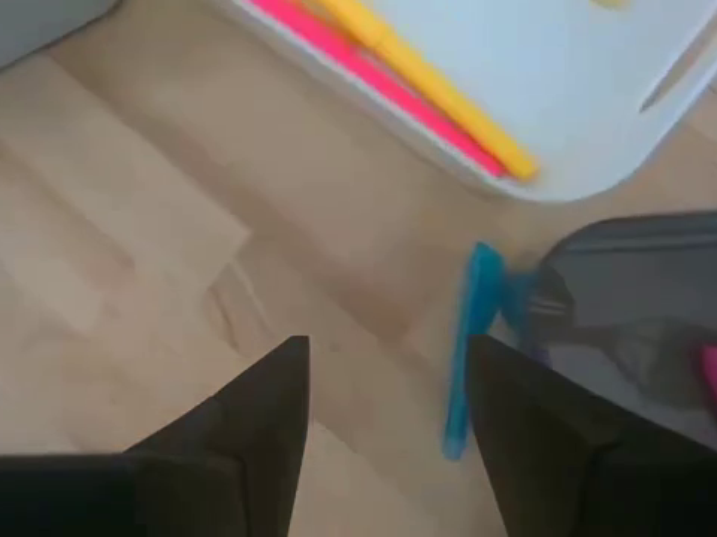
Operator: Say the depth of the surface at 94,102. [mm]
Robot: approx. 215 mm
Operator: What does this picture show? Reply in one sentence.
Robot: A gripper's two dark fingers are above a wooden surface with a blue pen-like object, a white tray holding yellow and pink pen-like objects, and a dark grey container.
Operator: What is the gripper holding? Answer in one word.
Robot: Nothing
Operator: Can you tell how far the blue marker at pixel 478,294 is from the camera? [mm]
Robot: approx. 192 mm
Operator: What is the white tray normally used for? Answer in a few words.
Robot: Holding small items
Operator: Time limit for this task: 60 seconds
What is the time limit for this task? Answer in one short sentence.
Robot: The time limit is 60 seconds.
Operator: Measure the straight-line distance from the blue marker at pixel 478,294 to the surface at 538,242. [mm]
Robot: approx. 32 mm
